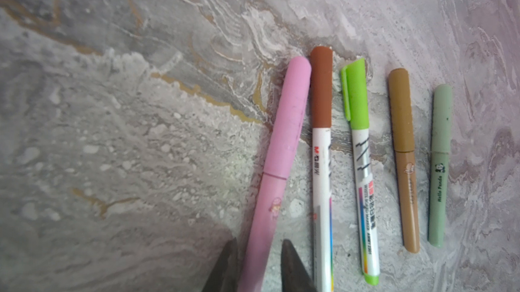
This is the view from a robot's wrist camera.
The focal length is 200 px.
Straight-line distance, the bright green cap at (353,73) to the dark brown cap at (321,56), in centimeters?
2.8 cm
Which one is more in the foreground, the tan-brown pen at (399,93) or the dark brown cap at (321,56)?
Should be the dark brown cap.
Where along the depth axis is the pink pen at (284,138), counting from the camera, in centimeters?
10.1 cm or so.
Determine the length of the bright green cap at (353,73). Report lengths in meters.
0.039 m end to end.
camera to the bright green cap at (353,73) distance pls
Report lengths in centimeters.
About 12.7 cm.
